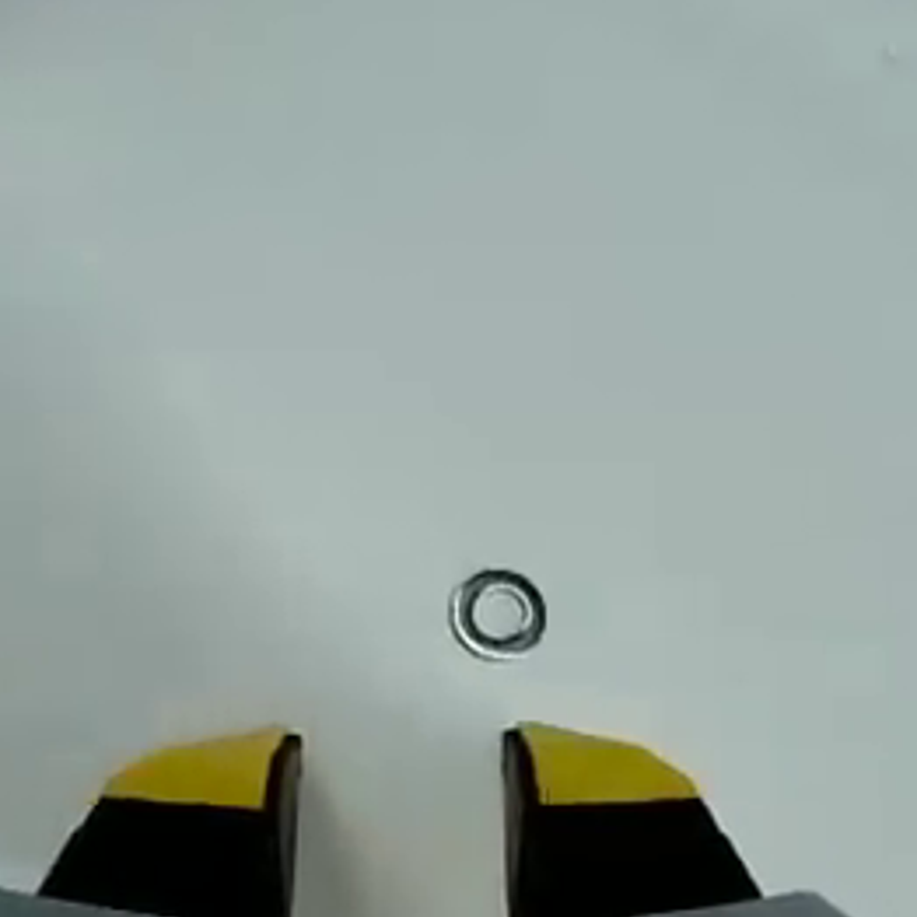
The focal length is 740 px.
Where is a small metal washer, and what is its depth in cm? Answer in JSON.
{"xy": [488, 586], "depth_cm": 14.6}
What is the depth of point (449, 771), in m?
0.13
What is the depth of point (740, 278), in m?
0.19
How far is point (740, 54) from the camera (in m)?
0.25
